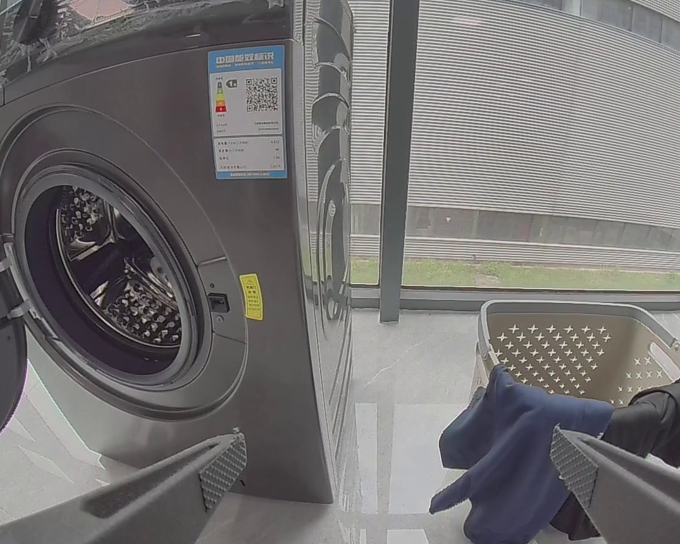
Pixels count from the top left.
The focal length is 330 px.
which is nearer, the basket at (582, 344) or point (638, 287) That would be the basket at (582, 344).
